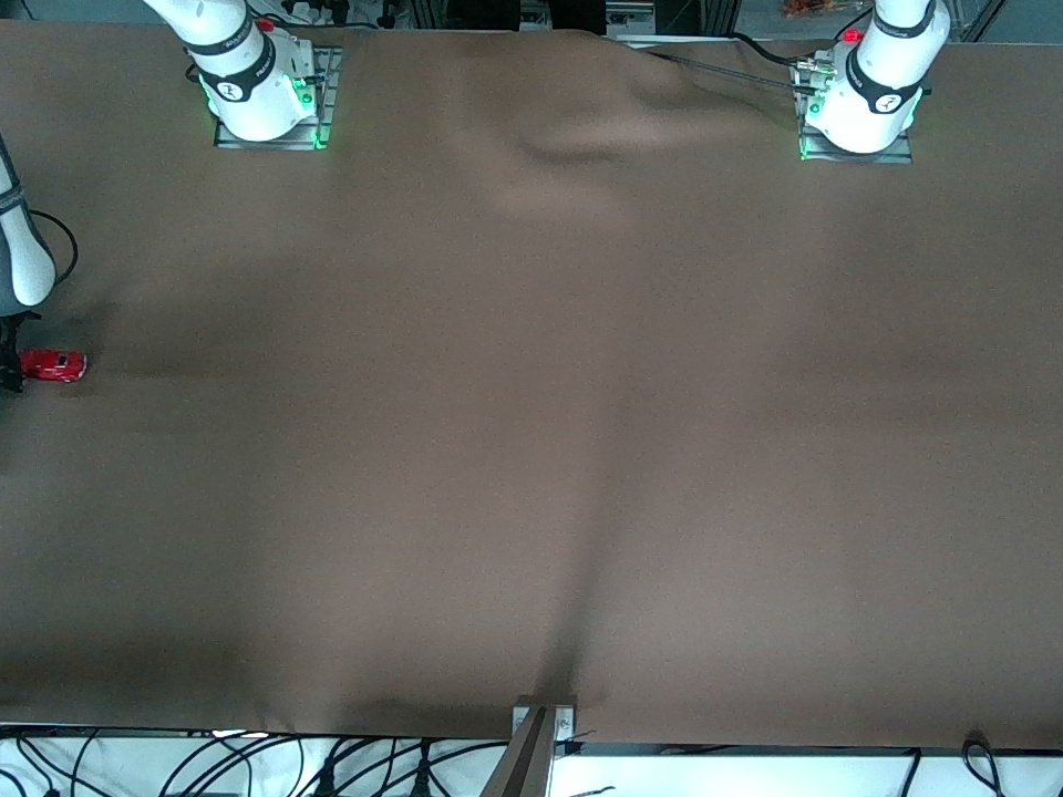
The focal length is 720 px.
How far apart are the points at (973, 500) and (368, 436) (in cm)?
90.0
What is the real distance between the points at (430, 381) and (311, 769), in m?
0.555
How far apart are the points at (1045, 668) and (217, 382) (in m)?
1.261
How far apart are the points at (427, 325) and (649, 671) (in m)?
0.610
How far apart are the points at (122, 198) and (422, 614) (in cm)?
86.8
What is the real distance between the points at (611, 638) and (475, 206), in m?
0.722
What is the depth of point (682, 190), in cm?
122.3
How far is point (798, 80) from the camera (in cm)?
126.9
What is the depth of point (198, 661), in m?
0.983
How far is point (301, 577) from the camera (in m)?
1.017
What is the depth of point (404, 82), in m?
1.296
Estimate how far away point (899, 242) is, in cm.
118.9
